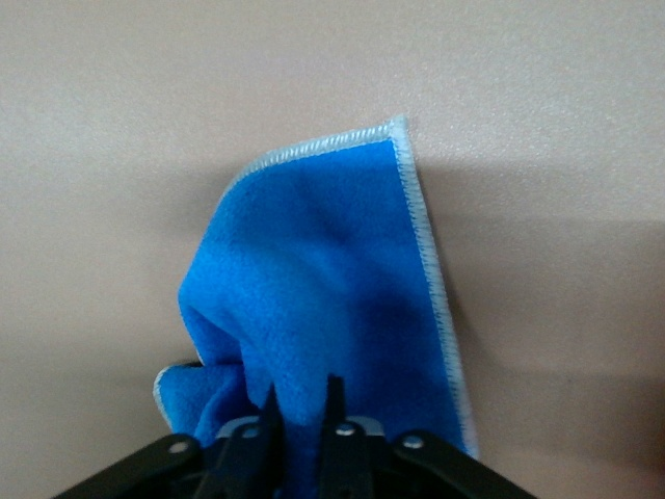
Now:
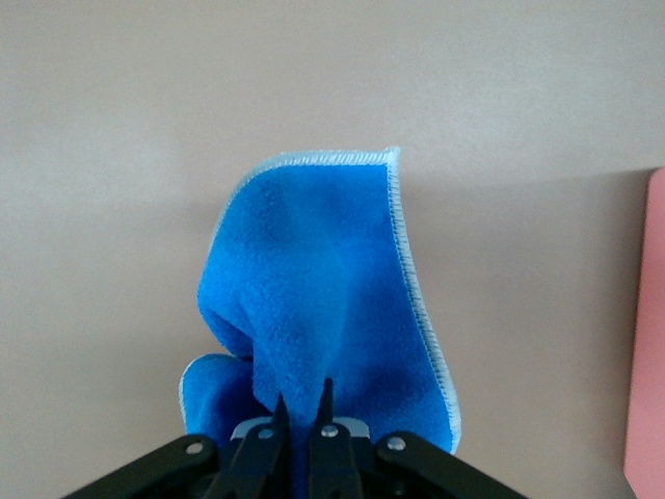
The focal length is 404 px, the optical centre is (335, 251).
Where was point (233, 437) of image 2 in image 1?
on the gripper
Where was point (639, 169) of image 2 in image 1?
out of view
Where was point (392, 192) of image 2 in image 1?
moved
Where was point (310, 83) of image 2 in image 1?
out of view
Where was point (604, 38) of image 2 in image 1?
out of view
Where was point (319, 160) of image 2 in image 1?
moved
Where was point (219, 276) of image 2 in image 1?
moved
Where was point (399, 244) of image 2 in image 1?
moved
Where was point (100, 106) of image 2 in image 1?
out of view
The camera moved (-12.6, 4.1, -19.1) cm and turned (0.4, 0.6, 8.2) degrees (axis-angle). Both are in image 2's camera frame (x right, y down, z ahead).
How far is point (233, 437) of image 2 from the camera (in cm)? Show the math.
In image 1: it moves with the camera, so can't triangulate
Depth ≈ 12.3 cm
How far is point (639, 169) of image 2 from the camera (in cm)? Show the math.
In image 1: out of view, so can't triangulate
Depth ≈ 33.1 cm
